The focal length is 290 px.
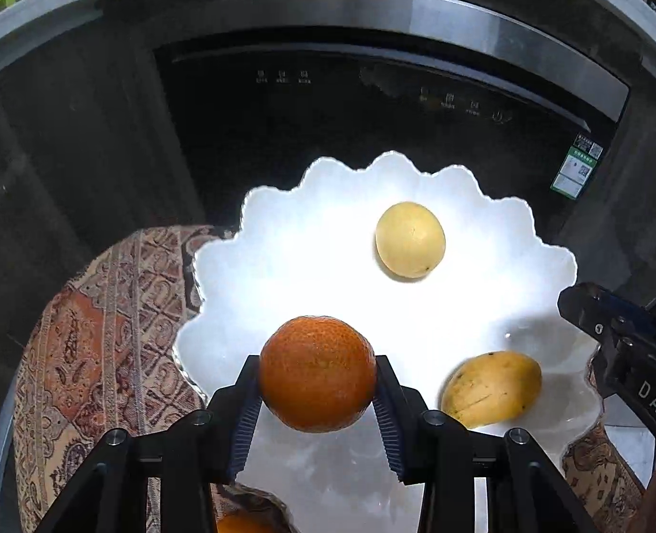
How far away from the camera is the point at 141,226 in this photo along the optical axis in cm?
44.2

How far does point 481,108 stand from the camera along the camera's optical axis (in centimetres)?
25.0

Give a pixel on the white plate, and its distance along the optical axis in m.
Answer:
(300, 260), 0.224 m

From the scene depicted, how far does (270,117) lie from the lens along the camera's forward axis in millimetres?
345

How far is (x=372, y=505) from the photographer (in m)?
0.12

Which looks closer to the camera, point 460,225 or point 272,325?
point 272,325

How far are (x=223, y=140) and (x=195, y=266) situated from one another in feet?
0.99

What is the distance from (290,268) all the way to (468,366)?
0.14 m

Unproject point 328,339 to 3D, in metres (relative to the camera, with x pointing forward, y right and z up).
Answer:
(0.097, 0.000, -0.025)

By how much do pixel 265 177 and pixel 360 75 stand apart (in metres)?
0.22

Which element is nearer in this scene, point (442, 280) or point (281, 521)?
point (281, 521)

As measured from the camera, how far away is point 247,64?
28.7 centimetres

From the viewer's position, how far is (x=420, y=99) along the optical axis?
0.889ft

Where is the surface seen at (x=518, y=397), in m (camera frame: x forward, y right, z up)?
(0.143, 0.122, -0.080)

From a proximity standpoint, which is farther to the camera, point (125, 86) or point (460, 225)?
point (125, 86)

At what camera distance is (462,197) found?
9.24 inches

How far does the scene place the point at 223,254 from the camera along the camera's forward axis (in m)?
0.18

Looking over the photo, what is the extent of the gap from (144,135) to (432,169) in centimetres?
44.2
